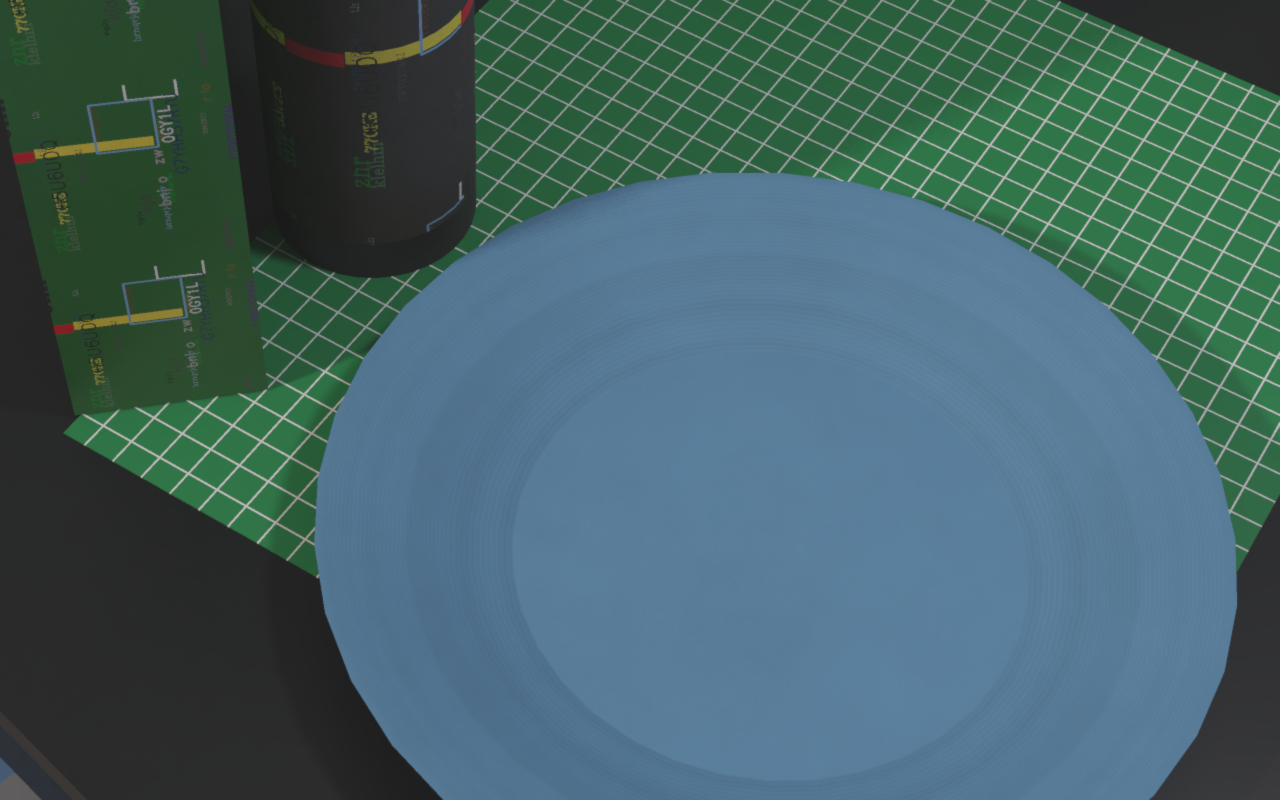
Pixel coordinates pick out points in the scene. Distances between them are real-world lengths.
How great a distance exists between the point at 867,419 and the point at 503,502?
0.106m

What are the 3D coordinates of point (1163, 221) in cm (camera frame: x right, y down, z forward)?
(16.0, -5.4, 71.1)

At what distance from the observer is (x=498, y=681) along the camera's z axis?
23.23 inches

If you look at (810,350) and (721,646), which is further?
(810,350)

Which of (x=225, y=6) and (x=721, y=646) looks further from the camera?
(x=225, y=6)

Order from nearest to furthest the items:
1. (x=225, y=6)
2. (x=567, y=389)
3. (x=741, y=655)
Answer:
(x=741, y=655)
(x=567, y=389)
(x=225, y=6)

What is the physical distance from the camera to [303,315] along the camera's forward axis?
672 mm

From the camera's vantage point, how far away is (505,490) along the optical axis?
0.631 metres

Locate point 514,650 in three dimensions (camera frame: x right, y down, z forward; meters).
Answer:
(-0.032, 0.064, 0.599)

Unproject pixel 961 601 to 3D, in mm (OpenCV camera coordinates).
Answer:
(85, 53, 618)

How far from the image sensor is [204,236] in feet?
1.968

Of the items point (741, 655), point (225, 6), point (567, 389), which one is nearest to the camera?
point (741, 655)

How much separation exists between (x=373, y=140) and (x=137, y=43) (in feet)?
0.340

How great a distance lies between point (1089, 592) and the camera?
615 mm

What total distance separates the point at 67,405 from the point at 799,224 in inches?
8.44

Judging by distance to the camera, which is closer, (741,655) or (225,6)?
(741,655)

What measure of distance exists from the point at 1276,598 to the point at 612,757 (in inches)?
7.40

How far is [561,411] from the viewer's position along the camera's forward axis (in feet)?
2.128

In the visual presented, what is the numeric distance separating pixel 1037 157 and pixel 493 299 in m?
0.185

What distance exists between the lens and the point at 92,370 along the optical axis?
63.2cm

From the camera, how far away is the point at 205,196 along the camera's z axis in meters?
0.588

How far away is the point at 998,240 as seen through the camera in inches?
26.39

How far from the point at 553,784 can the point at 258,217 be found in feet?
0.709
